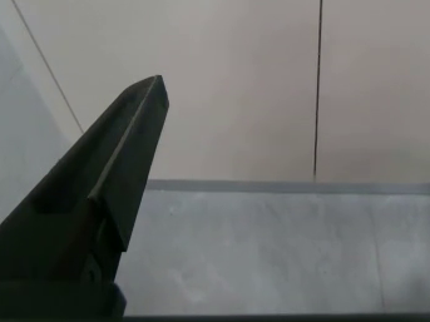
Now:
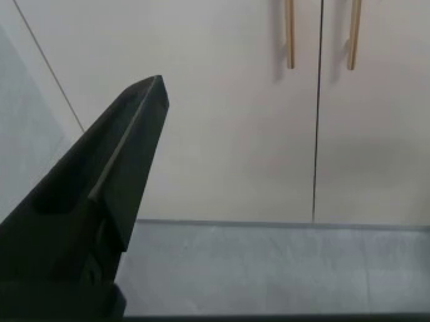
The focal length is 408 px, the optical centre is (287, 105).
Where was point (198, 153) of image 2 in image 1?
[181, 89]
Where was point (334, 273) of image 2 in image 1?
[338, 242]
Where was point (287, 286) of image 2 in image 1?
[285, 255]
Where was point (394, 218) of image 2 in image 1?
[407, 176]
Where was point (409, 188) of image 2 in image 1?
[426, 136]
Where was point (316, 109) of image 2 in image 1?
[318, 26]
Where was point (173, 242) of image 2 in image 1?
[158, 208]
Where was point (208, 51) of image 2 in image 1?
out of view
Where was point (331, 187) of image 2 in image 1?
[336, 134]
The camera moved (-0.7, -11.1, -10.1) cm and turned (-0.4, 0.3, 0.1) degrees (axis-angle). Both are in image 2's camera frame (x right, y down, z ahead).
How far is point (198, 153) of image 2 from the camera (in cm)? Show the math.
In image 1: (181, 89)
Lens distortion: small
With the camera's turn undone = (181, 89) rotated by (0.4, -0.3, -0.1) degrees = (179, 86)
Parallax in y = 86 - 153 = -67 px
Pixels from centre = 86 - 105 = -19 px
Depth = (focal length · move down - pixels from centre · move ahead) / parallax = (408 · (-11.1) - (-19) · (-10.1)) / (-67) = (-4528.8 - 191.9) / (-67) = -4720.7 / (-67) = 70.5 cm
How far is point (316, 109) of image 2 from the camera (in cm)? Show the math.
In image 1: (318, 26)
Lens distortion: small
With the camera's turn undone = (318, 26) rotated by (0.4, -0.3, -0.1) degrees = (316, 23)
Parallax in y = 23 - 109 = -86 px
Pixels from centre = 23 - 105 = -82 px
Depth = (focal length · move down - pixels from centre · move ahead) / parallax = (408 · (-11.1) - (-82) · (-10.1)) / (-86) = (-4528.8 - 828.2) / (-86) = -5357 / (-86) = 62.3 cm
